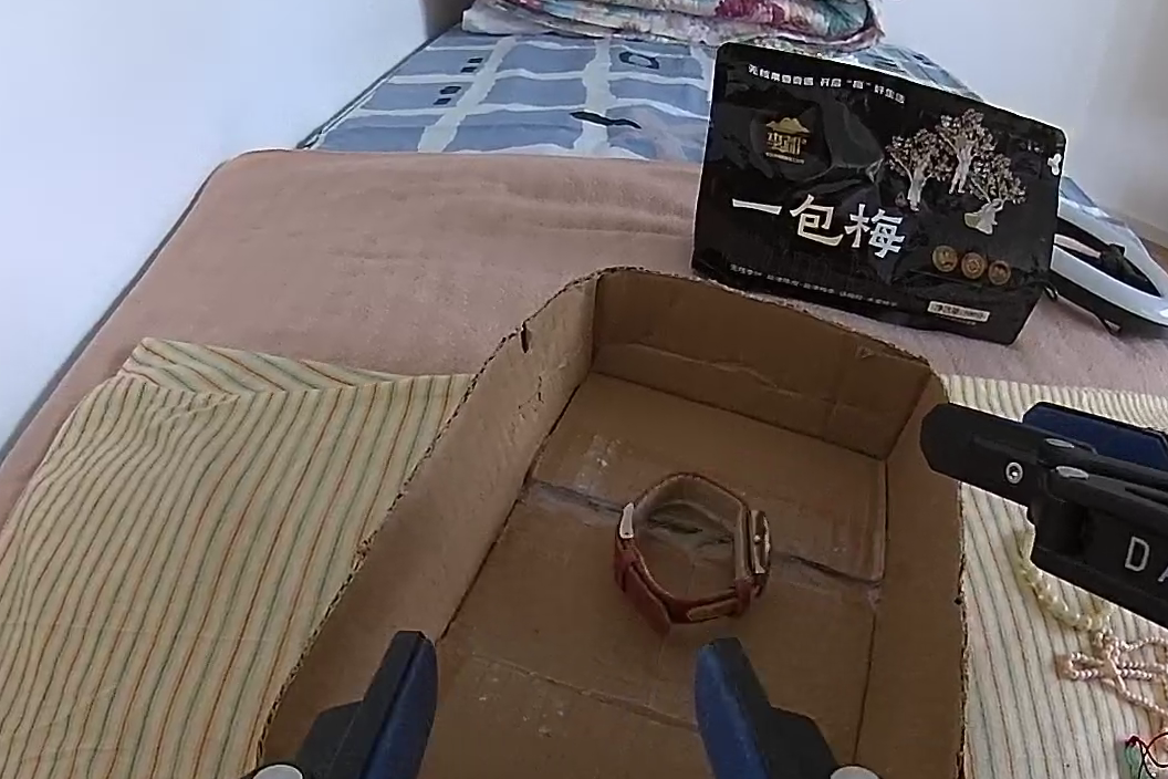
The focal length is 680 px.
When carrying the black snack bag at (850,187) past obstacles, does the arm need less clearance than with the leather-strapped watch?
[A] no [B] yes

[A] no

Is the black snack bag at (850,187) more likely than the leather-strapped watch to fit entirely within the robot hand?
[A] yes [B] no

[B] no

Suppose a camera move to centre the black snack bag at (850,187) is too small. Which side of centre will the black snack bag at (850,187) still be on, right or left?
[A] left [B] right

[B] right

